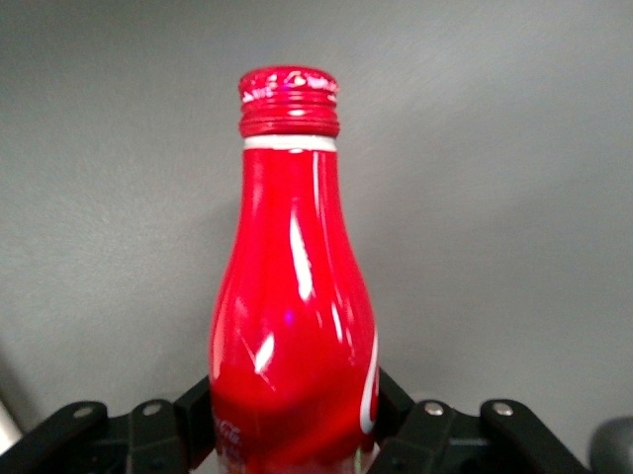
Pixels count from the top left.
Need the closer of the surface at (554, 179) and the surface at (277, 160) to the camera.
the surface at (277, 160)

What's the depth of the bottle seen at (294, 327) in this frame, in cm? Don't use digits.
ten centimetres

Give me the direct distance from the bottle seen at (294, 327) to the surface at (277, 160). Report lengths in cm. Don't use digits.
five centimetres

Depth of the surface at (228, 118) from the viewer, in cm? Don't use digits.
twenty-one centimetres

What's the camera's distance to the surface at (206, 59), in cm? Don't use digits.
twenty-one centimetres

